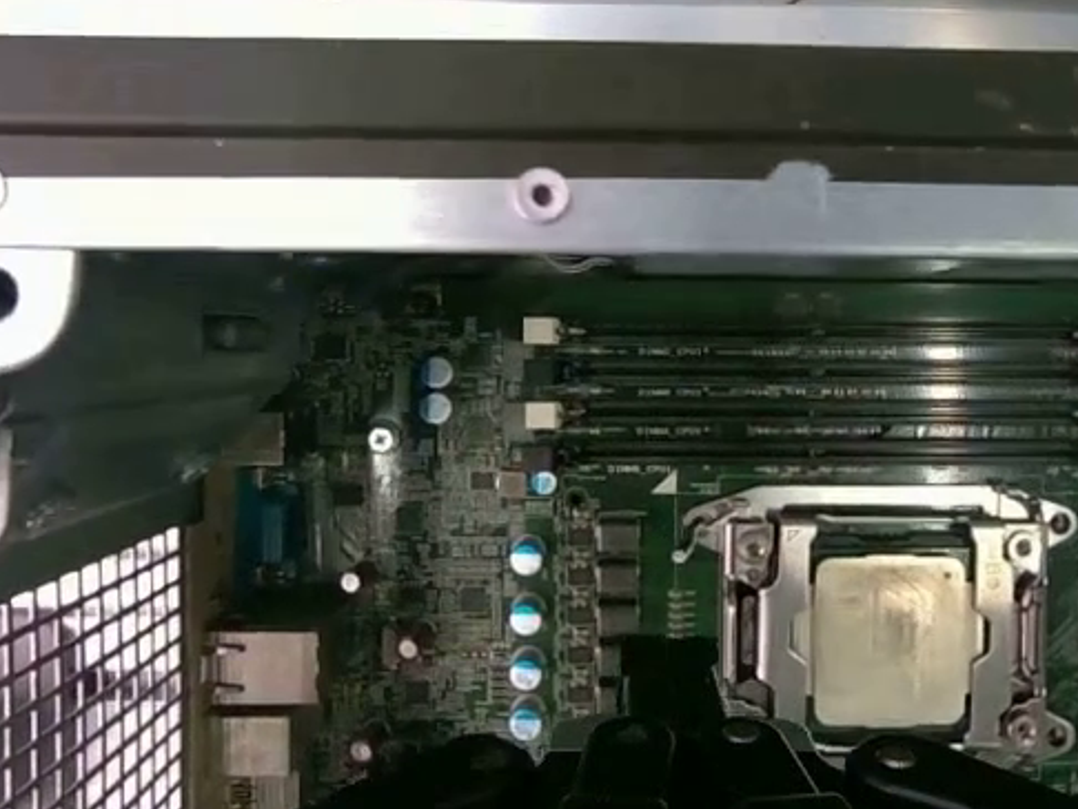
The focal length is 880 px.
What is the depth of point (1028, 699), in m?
0.223
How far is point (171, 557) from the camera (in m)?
0.185
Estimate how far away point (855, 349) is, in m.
0.226
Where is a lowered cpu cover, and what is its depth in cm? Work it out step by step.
Location: (1010, 635)
Endpoints: (716, 621), (1042, 624)
Size in the image = √((1042 − 716)² + (624 − 621)²) = 326 px
Real size ≈ 8.3 cm
Distance = focal length × real size / size in the image = 880 × 8.3 / 326 = 22.4 cm
